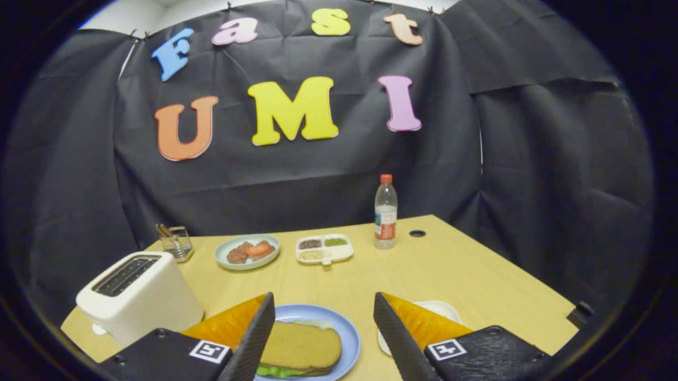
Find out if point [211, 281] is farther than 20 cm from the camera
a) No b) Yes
b) Yes
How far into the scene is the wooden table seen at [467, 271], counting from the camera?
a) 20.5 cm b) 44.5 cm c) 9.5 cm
b) 44.5 cm
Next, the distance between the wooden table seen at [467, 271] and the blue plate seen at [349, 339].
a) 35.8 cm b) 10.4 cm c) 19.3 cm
a) 35.8 cm
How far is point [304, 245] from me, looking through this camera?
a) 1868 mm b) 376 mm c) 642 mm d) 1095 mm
c) 642 mm
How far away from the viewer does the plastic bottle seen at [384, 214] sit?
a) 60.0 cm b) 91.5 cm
a) 60.0 cm
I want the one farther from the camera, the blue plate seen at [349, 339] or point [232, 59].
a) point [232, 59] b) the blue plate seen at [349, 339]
a) point [232, 59]
